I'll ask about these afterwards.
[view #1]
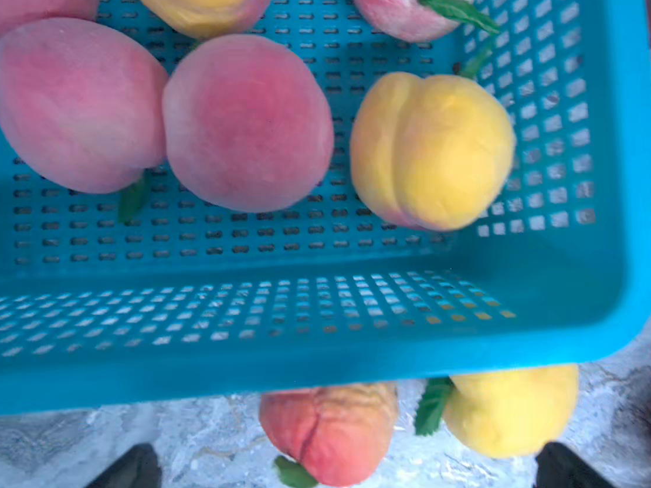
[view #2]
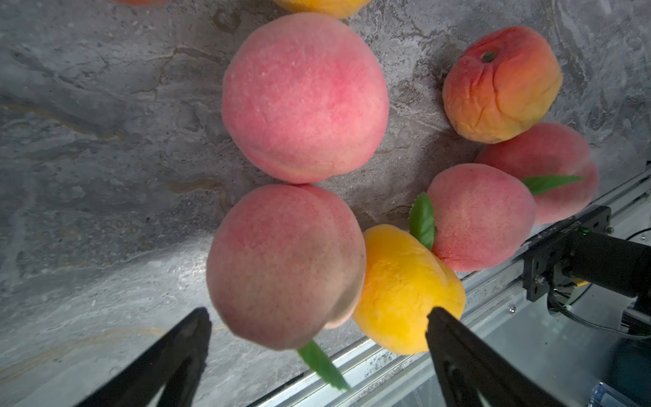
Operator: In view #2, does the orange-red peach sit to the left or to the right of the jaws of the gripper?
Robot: right
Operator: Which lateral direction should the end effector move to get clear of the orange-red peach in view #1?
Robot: right
